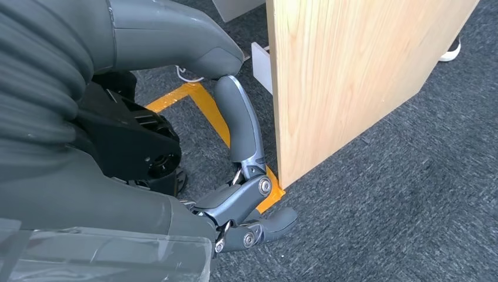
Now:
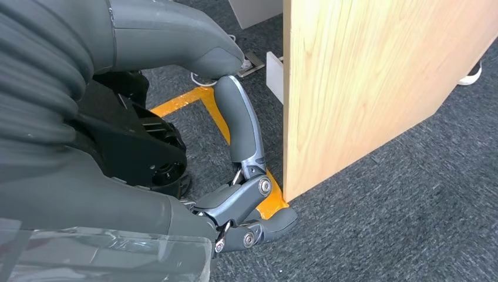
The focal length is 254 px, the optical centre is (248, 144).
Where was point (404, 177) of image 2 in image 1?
[395, 155]
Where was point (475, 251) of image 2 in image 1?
[466, 219]
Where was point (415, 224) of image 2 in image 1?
[408, 199]
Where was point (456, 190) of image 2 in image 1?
[444, 163]
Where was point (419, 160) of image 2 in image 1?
[407, 138]
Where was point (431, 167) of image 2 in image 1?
[419, 143]
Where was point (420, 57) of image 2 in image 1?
[401, 34]
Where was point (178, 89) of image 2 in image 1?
[165, 87]
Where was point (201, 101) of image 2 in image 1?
[189, 97]
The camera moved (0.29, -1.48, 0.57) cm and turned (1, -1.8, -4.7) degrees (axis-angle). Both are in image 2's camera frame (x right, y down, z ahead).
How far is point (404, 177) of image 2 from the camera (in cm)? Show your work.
Match in image 1: (395, 155)
Lens distortion: small
With the camera's turn undone = (395, 155) rotated by (-1, 1.8, 4.7) degrees = (404, 172)
Disparity in y = 172 - 177 = -5 px, too small to triangulate
Depth ≈ 79.9 cm
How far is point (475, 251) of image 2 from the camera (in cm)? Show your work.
Match in image 1: (466, 219)
Lens distortion: small
With the camera's turn undone = (466, 219) rotated by (-1, 1.8, 4.7) degrees = (474, 245)
Disparity in y = 245 - 251 = -6 px, too small to triangulate
Depth ≈ 67.2 cm
